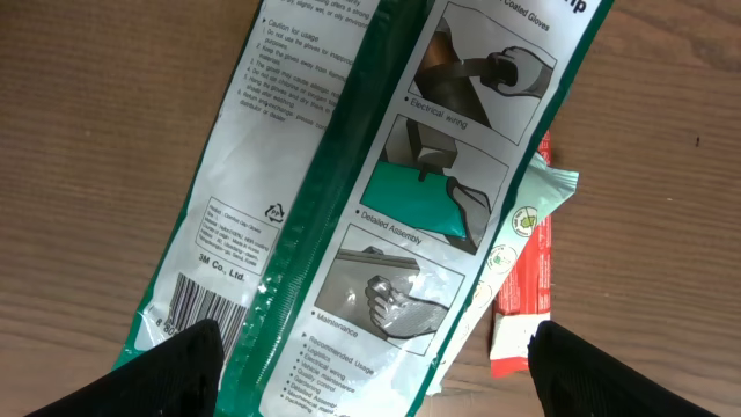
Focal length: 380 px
The remaining forward travel before the fingers are even with the teal pack at (408, 90) is seventy-nine millimetres.
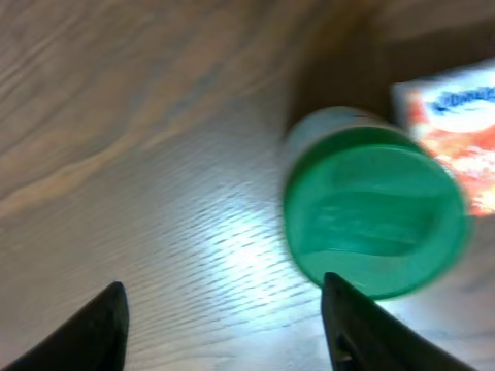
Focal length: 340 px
The remaining forward travel before the fingers are even with the green-lidded jar at (378, 221) is twenty-eight millimetres.
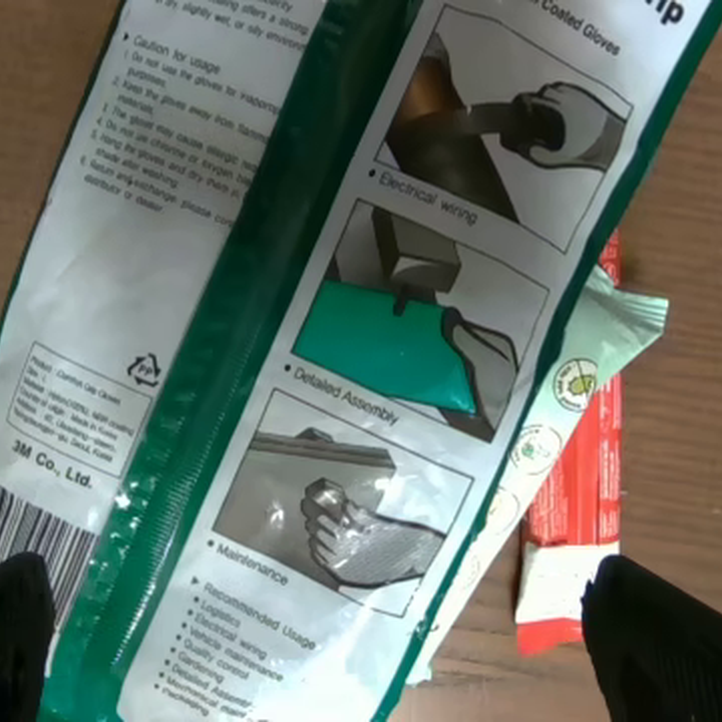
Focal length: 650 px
The remaining forward travel before the fingers are even with the packet at (618, 319) is eighty millimetres.
